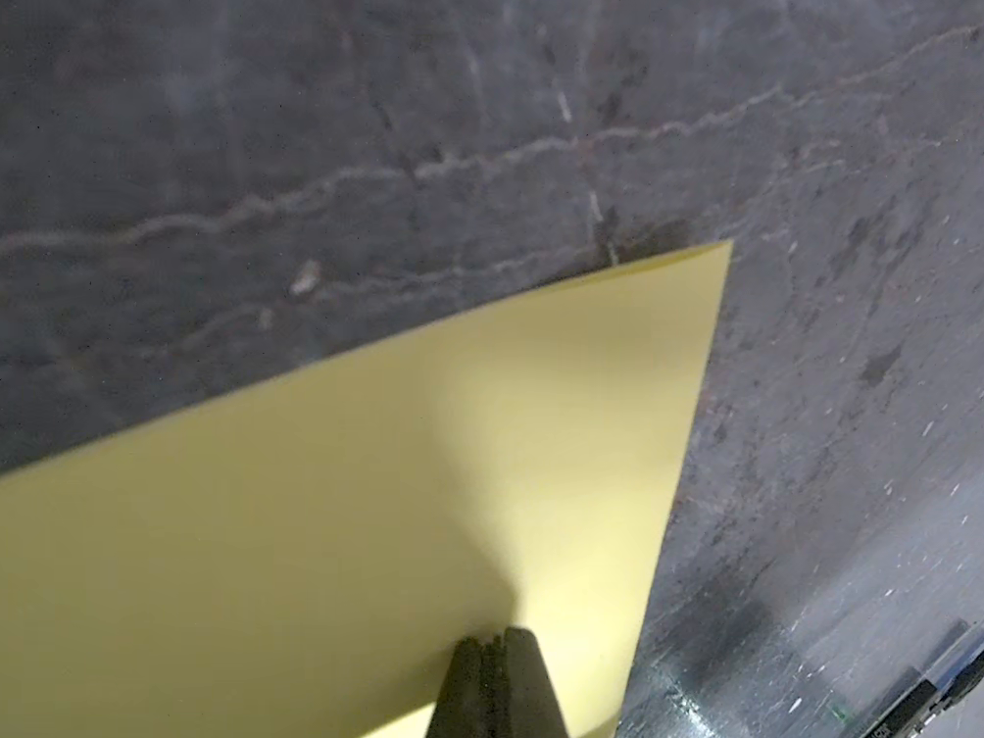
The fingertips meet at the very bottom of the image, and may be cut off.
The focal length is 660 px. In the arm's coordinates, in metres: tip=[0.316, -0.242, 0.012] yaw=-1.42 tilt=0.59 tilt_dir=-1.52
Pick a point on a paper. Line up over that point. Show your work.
Paper: at (105, 670)
Spot straight below the gripper: (473, 660)
Error right in the picture: about -0.039 m
Error up in the picture: about 0.034 m
Picture right, in the arm's axes = (cos(yaw), sin(yaw)) = (cos(-1.42), sin(-1.42)) = (0.150, -0.989)
Picture up, in the arm's axes = (-sin(yaw), cos(yaw)) = (0.989, 0.150)
Move = error right * picture right + error up * picture up = -0.039 * (0.150, -0.989) + 0.034 * (0.989, 0.150) = (0.028, 0.044) m
Goal = tip + move = (0.316, -0.242) + (0.028, 0.044) = (0.344, -0.198) m
Distance to move = sqrt(0.028^2 + 0.044^2) = 0.052 m
Lined up to begin with (within 0.02 m)? 0.052 >= 0.02, so no
